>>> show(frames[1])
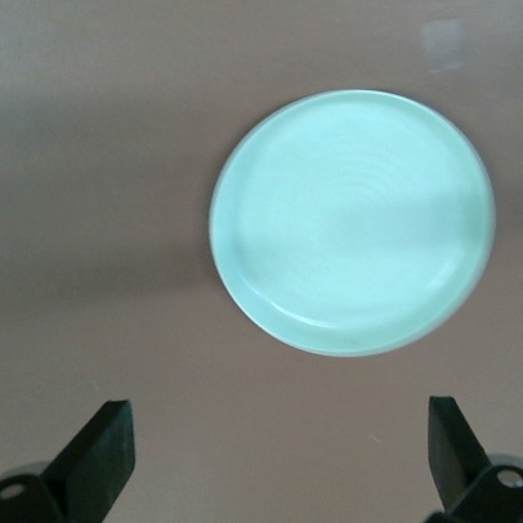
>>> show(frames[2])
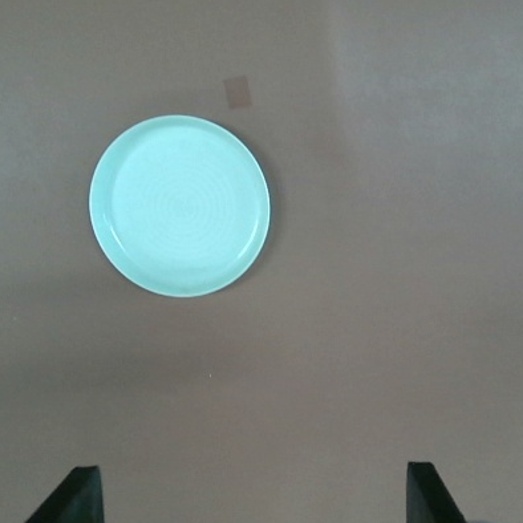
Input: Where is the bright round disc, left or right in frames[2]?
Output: Left
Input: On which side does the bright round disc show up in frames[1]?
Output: Right
